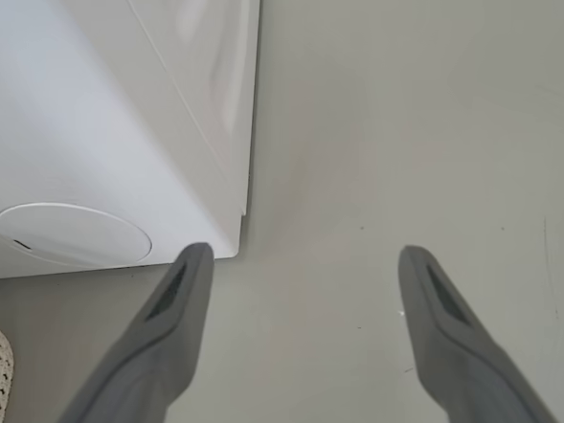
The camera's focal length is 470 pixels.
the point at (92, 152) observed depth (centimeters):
25.1
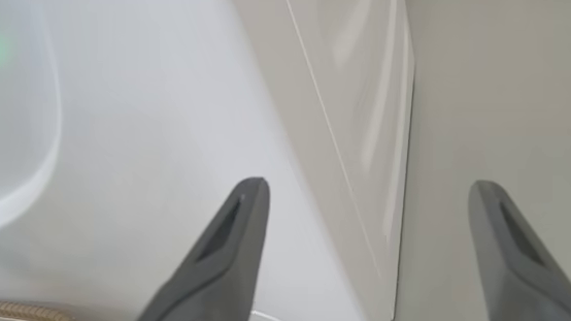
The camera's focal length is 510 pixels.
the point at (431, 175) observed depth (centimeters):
54.2
